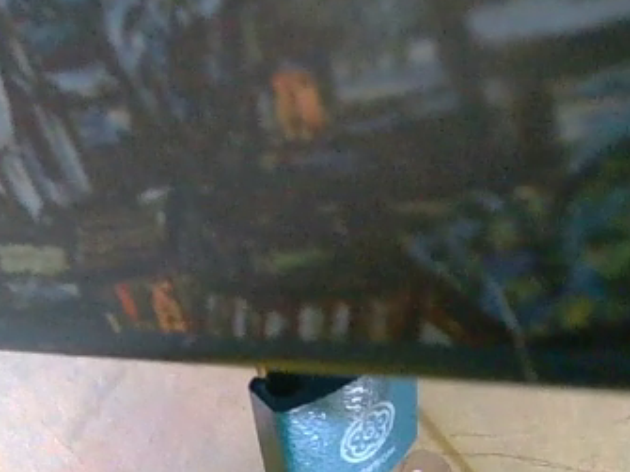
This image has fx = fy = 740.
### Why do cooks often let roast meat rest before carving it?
Resting helps the meat keep more of its juices when it is cut.

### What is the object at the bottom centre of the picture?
It is a shiny teal box-like item with a white round emblem on it.

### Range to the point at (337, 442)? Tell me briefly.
I'd estimate 3.8 in.

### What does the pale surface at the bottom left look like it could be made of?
It looks like a smooth, hard material such as stone or tile, though the blur makes it hard to be certain.

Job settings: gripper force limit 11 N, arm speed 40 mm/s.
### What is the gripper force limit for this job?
11 N

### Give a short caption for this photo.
Dark blurry picture above a teal item

